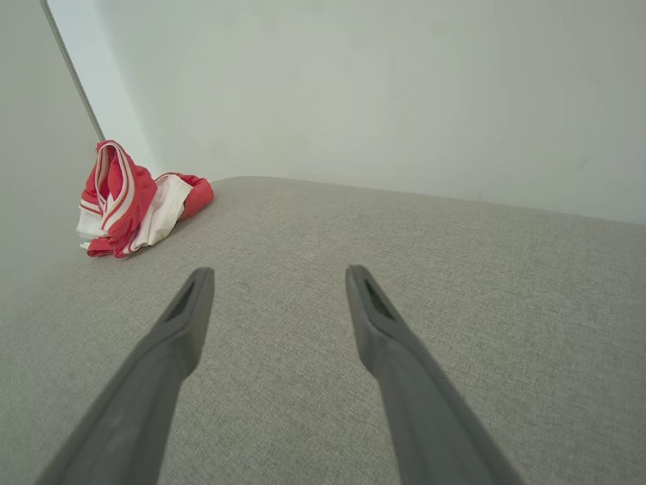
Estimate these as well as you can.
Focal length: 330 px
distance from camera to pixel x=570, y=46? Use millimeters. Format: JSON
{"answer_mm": 426}
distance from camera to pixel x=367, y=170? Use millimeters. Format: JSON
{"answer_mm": 660}
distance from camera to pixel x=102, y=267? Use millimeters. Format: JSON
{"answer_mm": 366}
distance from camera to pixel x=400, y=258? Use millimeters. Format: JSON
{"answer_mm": 277}
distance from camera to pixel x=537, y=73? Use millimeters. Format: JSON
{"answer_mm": 456}
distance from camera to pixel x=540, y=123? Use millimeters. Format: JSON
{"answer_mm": 477}
